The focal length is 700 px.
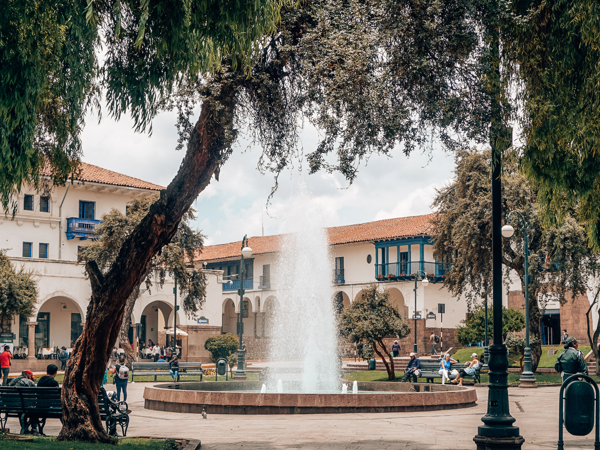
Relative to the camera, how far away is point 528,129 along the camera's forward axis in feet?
29.2

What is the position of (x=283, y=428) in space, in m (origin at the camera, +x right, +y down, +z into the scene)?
(-0.29, 3.64, 12.55)

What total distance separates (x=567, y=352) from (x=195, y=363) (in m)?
18.5

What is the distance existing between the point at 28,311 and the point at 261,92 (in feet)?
83.5

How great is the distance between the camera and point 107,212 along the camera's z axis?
147ft

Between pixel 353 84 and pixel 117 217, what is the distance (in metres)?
26.6

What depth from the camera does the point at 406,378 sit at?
24580 mm

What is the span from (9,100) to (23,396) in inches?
248

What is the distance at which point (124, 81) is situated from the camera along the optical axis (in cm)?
761

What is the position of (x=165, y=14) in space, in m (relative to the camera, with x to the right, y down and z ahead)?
(-1.33, -2.09, 6.93)

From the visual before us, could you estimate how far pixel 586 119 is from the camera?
8.21 meters

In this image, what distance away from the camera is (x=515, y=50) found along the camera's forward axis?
8.93 metres

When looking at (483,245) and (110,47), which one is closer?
(110,47)

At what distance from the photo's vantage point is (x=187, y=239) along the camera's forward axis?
121 feet

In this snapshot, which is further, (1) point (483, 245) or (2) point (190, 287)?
(2) point (190, 287)

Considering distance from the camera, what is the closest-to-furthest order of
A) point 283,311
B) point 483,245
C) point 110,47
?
point 110,47, point 483,245, point 283,311

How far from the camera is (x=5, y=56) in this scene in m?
6.35

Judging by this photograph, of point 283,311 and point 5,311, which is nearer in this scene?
point 5,311

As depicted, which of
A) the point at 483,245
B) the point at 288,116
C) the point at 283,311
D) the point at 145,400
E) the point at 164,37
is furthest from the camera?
the point at 283,311

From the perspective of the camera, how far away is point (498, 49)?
29.0 ft

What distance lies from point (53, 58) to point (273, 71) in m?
4.38

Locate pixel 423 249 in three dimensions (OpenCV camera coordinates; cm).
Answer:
(842, 168, 4757)

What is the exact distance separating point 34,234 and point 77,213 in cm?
297
